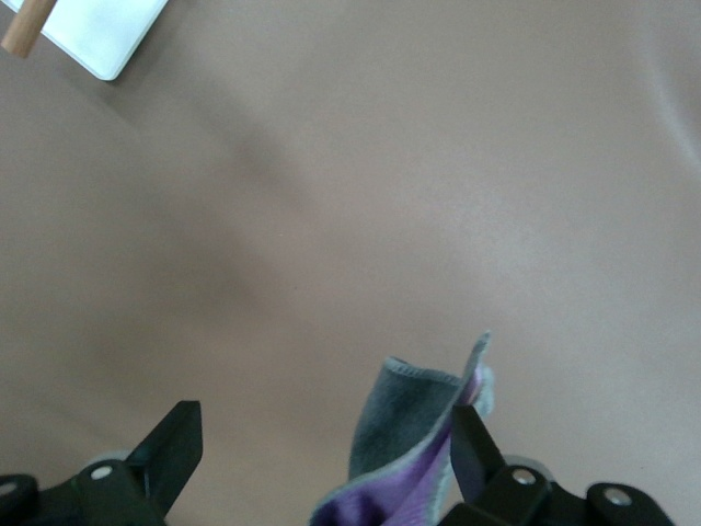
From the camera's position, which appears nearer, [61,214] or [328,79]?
[328,79]

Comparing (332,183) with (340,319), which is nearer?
(332,183)

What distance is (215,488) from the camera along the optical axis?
0.556m

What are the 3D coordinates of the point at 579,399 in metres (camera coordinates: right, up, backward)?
(0.293, -0.171, -0.546)

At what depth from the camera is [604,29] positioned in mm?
400

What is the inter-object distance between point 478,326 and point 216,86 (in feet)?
1.243

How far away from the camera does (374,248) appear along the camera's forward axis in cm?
45.9

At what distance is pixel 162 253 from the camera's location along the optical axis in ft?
1.461

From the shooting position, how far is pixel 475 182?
44.2 cm

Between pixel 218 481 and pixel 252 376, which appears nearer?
pixel 252 376

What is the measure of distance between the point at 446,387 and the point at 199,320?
34.6cm

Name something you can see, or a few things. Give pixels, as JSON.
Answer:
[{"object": "towel", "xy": [422, 433]}]

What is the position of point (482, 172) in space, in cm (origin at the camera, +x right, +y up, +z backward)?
(13.3, 9.9, -43.9)

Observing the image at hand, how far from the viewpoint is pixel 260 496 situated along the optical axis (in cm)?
56.8

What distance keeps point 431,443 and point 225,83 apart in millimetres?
362

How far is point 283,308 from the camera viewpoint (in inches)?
18.75

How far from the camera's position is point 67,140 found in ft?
1.319

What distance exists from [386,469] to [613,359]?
469mm
